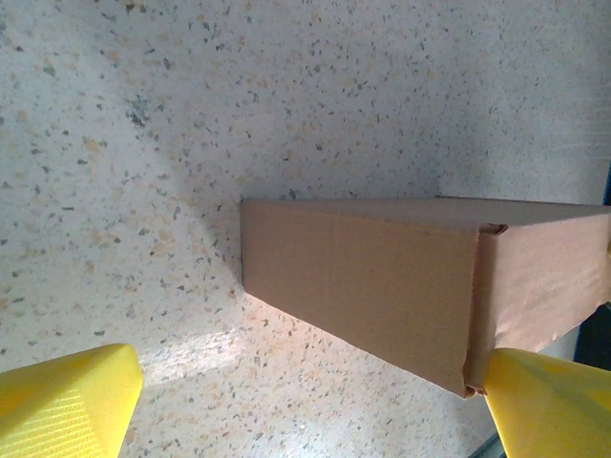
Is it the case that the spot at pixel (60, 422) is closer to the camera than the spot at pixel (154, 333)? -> Yes.
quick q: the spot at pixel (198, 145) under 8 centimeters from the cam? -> No.
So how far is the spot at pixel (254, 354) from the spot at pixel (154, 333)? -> Around 5.0 centimeters.
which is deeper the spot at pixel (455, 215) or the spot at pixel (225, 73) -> Farther: the spot at pixel (225, 73)
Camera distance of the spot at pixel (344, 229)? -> 11.4 centimeters from the camera.
